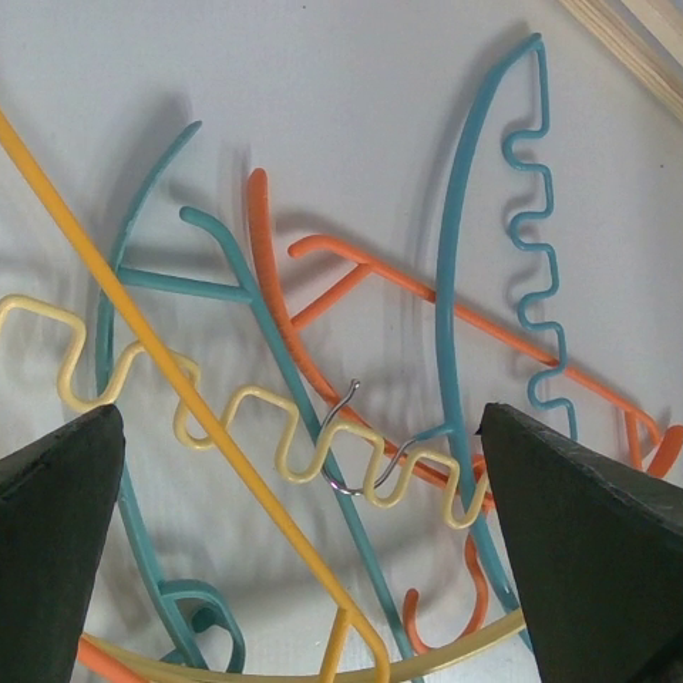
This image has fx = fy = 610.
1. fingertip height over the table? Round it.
13 cm
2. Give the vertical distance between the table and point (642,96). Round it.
0 cm
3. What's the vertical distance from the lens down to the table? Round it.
25 cm
